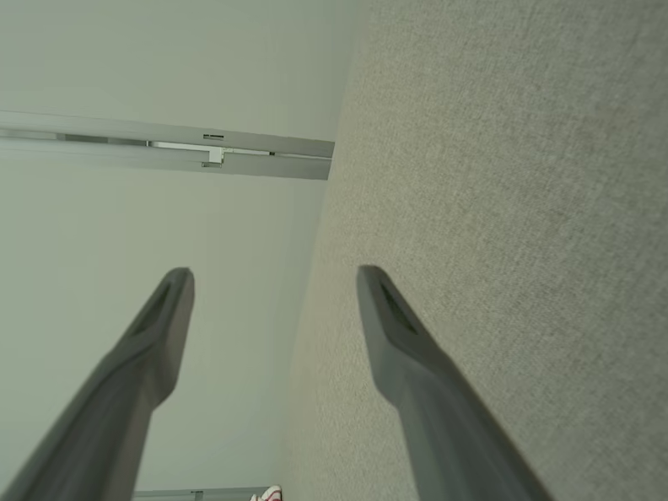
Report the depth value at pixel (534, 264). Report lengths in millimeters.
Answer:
approximately 171 mm
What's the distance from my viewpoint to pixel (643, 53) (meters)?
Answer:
approximately 0.137 m
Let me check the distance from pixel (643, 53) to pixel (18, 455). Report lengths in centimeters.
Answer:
approximately 120.6 cm
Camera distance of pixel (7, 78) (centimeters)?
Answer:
approximately 50.1 cm
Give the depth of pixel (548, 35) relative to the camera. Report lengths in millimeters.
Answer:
approximately 167 mm
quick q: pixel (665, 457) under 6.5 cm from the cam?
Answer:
no
